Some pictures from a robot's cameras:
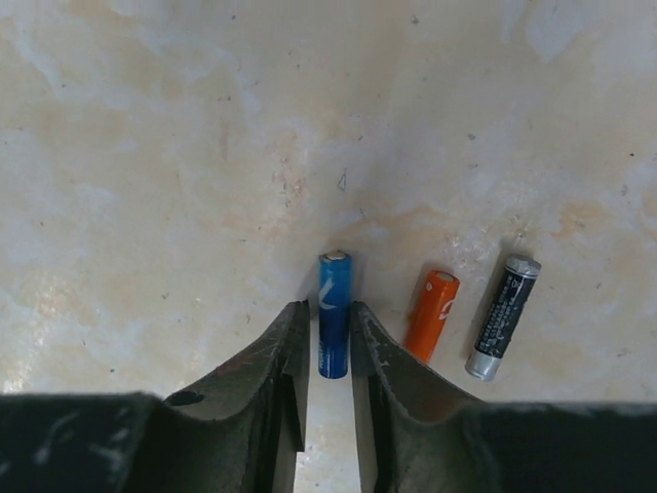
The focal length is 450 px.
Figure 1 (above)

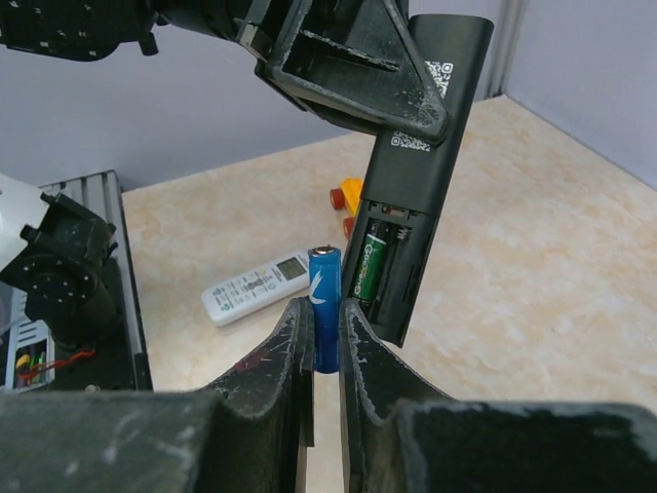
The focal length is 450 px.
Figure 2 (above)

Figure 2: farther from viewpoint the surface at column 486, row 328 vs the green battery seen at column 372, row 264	The surface at column 486, row 328
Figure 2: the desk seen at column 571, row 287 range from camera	19.8 inches
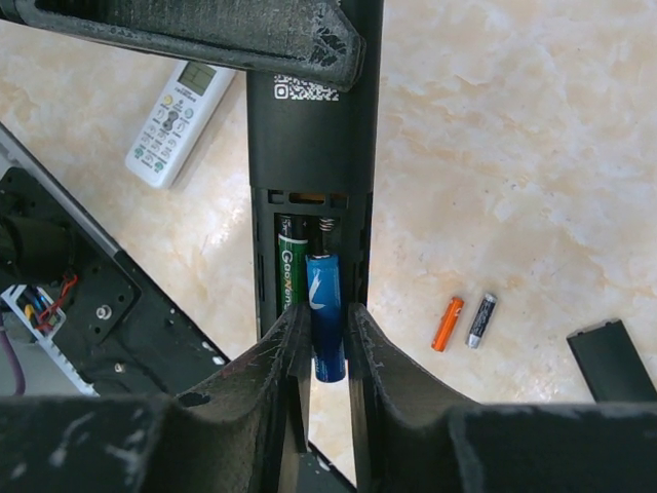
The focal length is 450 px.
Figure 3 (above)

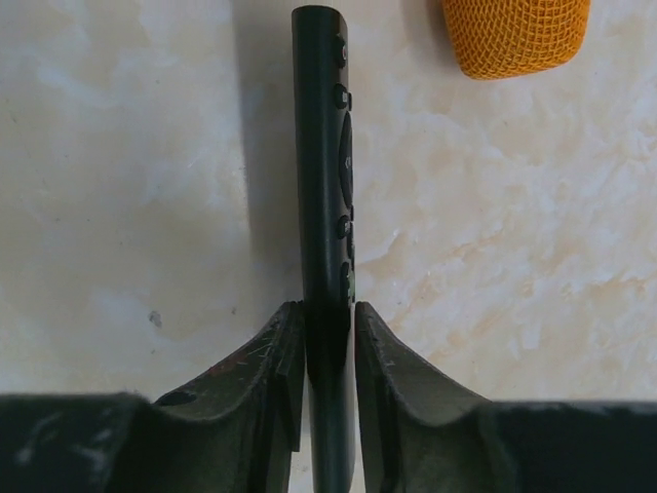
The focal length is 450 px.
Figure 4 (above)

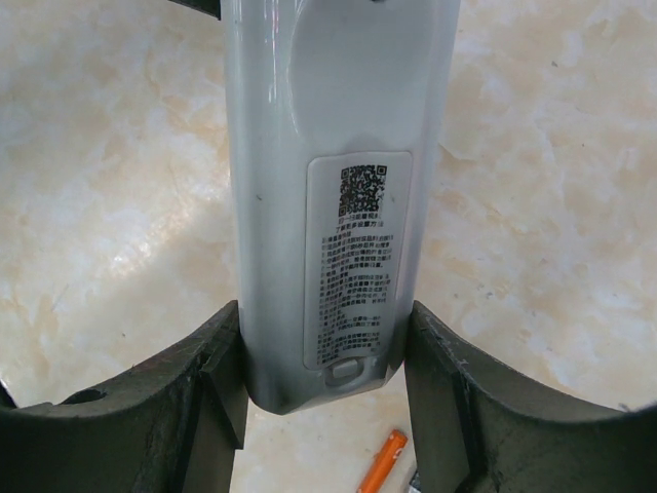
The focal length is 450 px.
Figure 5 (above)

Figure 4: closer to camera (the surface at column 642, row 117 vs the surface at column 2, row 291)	The surface at column 2, row 291
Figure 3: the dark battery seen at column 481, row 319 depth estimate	13.0 inches
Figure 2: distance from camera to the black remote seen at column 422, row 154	7.7 inches
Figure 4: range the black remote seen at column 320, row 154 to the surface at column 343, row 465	3.9 inches
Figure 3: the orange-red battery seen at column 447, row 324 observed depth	13.3 inches
